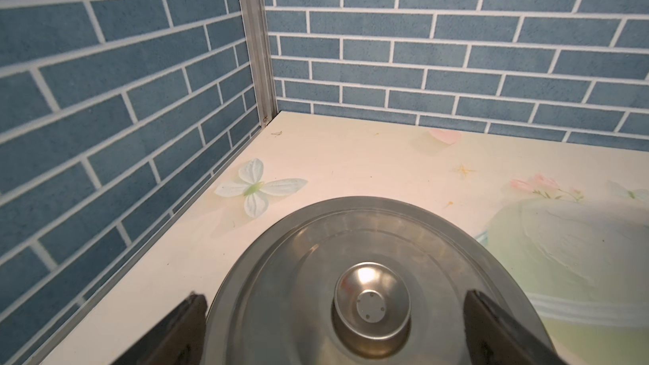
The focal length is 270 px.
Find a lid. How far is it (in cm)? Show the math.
Position in the image: (337, 255)
Edges: (223, 282), (513, 280)
Apparent size = √((513 - 223)² + (282 - 280)²) = 290 px
Actual size ≈ 26.2 cm
Depth = focal length · actual size / apparent size = 270 · 26.2 / 290 = 24.4 cm
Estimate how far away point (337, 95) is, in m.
0.541
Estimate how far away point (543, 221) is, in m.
0.305
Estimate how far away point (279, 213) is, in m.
0.322
